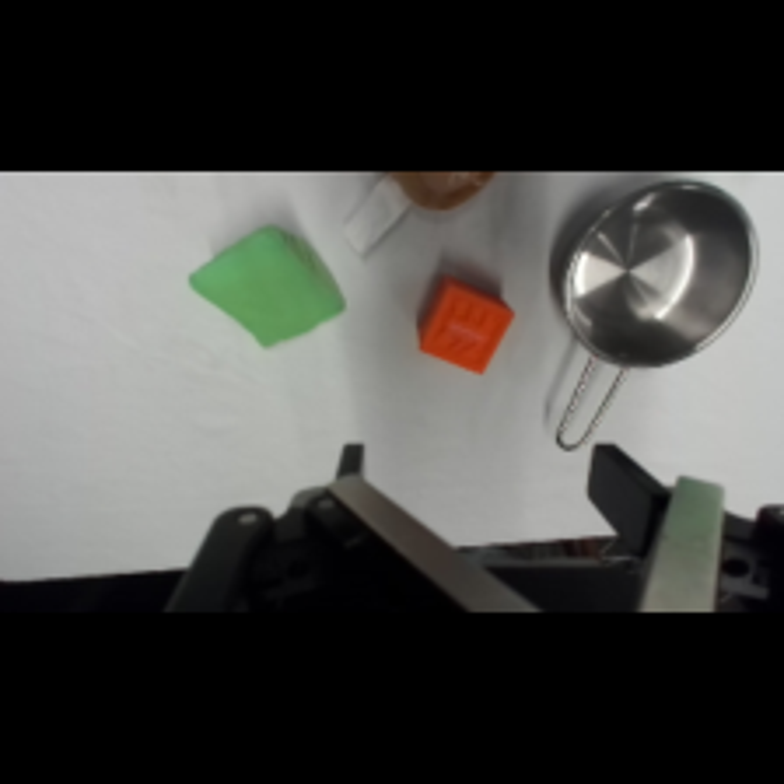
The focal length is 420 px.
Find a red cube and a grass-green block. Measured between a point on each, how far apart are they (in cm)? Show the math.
Red cube: at (463, 323), depth ≈ 32.6 cm
Grass-green block: at (267, 285), depth ≈ 32.2 cm
Gap across the image ≈ 15.2 cm
Depth gap = 32.6 − 32.2 = 0.4 cm
Distance = √(gap across the image² + depth gap²) = √(15.2² + 0.4²) = 15.2 cm
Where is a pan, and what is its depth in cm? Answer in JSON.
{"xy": [656, 267], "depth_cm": 35.0}
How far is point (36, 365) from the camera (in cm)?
41.0
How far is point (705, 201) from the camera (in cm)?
29.1
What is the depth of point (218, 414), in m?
0.424
